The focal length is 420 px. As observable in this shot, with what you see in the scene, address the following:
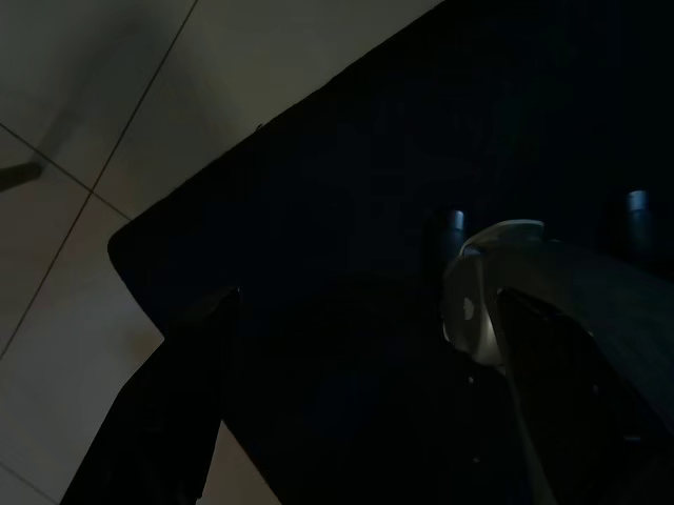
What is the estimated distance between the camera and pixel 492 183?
61.8cm

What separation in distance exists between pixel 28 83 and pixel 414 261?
73.9 centimetres

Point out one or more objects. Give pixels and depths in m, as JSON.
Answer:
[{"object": "black mat", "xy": [348, 158], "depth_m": 0.637}]

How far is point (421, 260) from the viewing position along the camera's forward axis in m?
0.640

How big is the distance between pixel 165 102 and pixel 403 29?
0.394m

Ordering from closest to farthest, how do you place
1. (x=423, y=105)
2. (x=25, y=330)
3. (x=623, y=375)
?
(x=623, y=375) < (x=423, y=105) < (x=25, y=330)

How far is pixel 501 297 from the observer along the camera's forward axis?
0.110 m

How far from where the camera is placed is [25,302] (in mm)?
807

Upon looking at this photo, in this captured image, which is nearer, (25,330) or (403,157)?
(403,157)

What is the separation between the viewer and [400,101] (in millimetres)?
604

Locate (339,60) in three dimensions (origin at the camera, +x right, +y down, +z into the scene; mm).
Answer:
(0, -282, 616)

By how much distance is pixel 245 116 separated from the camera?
0.660 meters

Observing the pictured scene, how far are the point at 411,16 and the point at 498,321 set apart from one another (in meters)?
0.592

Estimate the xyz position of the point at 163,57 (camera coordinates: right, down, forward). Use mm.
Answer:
(-285, -315, 674)

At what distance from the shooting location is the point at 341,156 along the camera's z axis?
63.9 centimetres

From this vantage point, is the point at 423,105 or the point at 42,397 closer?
the point at 423,105

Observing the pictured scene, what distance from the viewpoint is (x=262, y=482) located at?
31.61 inches

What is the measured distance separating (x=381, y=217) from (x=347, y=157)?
0.105 metres
